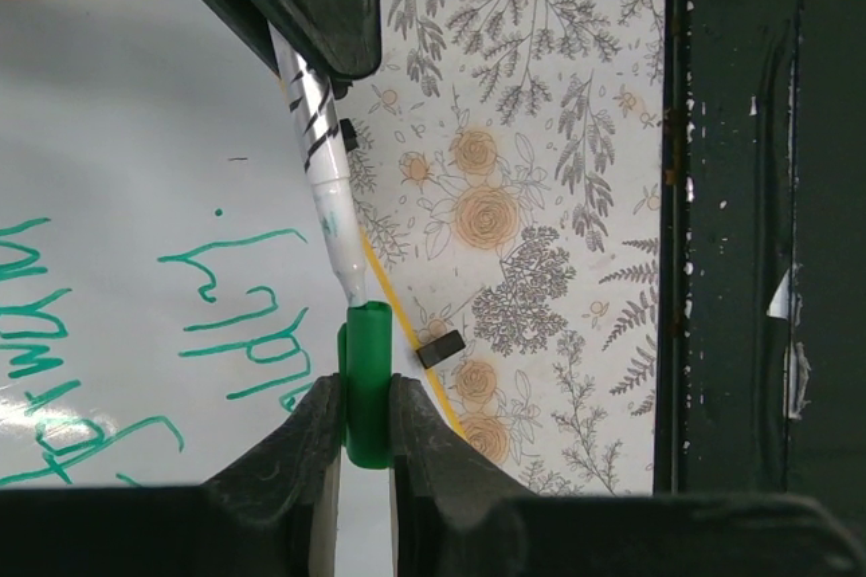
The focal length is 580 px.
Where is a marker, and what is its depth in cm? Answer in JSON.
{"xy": [305, 83], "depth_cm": 12.2}
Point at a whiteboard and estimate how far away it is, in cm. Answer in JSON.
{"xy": [71, 278], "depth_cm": 24.6}
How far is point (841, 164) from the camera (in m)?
0.341
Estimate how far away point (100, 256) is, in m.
0.255
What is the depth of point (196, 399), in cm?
26.5
